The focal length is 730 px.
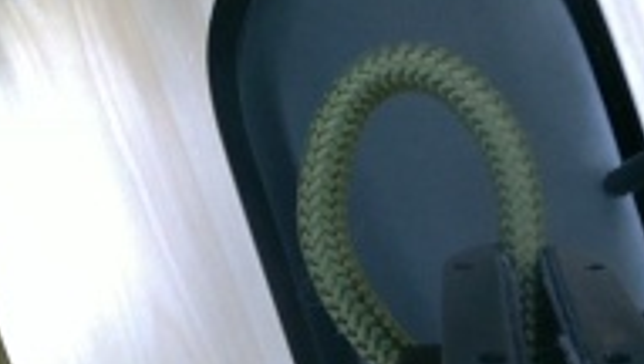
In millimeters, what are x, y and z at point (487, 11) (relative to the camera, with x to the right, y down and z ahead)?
(69, -70, 304)

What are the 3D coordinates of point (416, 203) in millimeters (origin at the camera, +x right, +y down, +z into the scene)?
(40, 9, 306)

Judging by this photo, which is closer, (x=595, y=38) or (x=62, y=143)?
(x=595, y=38)

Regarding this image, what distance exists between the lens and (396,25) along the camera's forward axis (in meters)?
0.313

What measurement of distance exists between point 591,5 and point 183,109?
174 millimetres

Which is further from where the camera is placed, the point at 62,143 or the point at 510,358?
the point at 62,143

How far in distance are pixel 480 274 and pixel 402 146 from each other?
21.5cm

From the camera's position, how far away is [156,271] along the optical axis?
0.330 meters

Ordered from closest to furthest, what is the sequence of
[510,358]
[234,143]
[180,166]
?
[510,358] → [234,143] → [180,166]

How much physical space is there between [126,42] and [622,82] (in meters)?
0.209

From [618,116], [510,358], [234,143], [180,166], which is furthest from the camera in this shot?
[180,166]

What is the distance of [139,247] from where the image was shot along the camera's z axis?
13.11 inches

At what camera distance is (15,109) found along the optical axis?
13.80 inches

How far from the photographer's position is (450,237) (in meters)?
0.301

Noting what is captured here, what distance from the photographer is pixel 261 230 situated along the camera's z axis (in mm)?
306

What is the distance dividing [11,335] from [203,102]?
0.133 metres

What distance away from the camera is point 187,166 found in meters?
0.331

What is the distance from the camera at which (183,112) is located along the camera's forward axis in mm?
333

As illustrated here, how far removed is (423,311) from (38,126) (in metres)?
0.185

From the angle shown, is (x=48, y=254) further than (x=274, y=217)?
Yes

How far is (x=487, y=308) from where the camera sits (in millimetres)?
86

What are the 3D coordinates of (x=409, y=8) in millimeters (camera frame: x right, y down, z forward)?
(38, -72, 312)

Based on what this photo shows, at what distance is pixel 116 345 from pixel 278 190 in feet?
0.324
